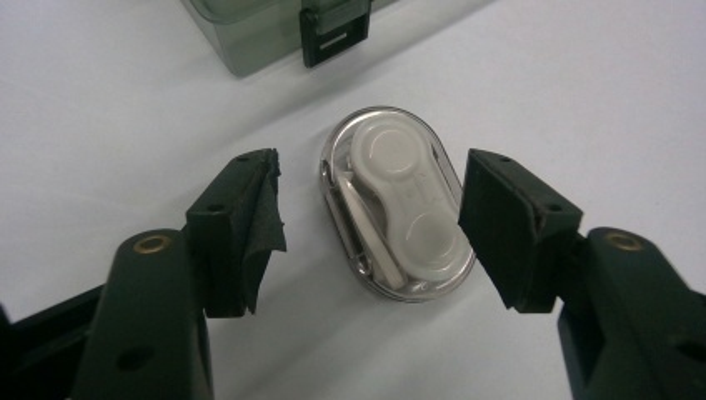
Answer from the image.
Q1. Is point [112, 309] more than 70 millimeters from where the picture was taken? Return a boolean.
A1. false

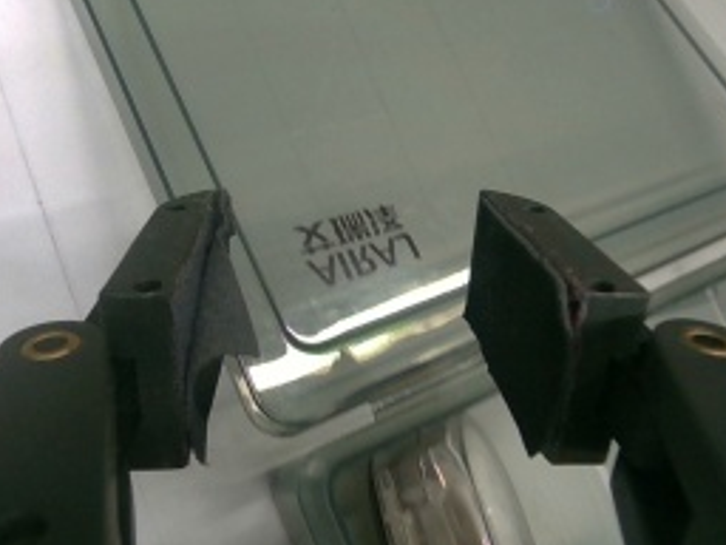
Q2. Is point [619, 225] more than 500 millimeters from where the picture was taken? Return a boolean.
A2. false

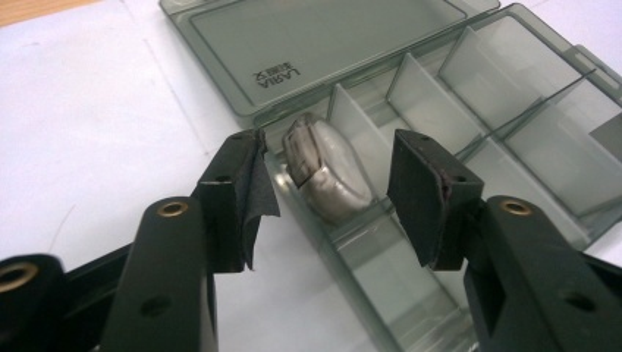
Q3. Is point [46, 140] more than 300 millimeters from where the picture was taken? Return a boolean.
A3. false

